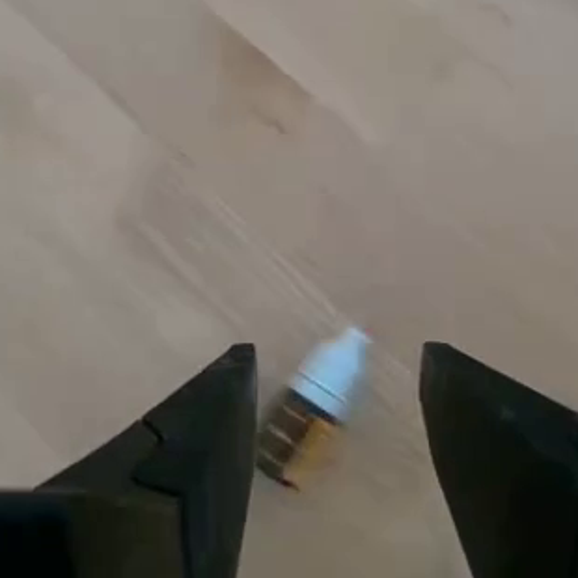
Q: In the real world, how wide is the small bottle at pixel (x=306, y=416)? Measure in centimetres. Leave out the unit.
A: 1.8
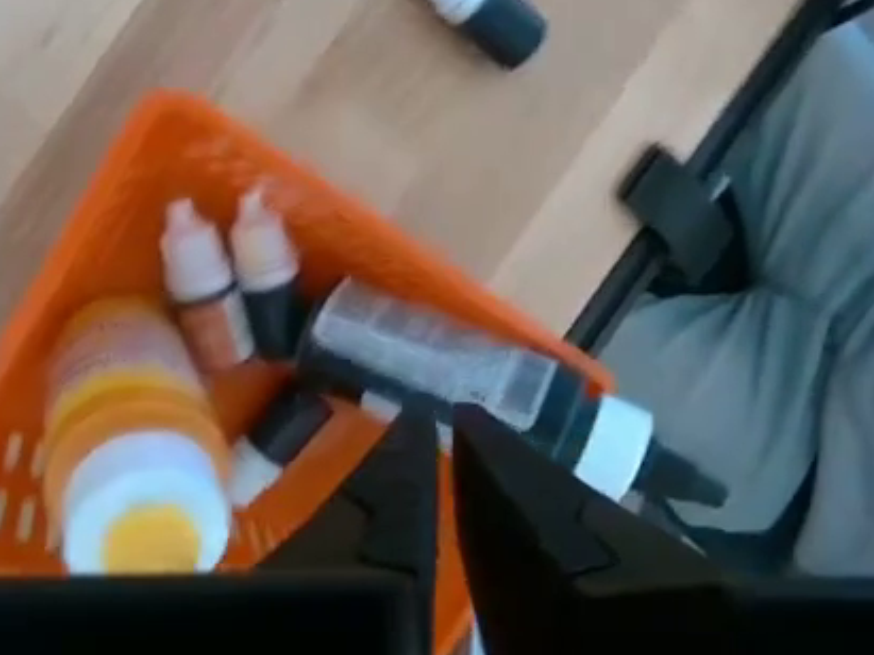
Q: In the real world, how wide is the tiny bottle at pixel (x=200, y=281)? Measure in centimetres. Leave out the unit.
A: 1.6
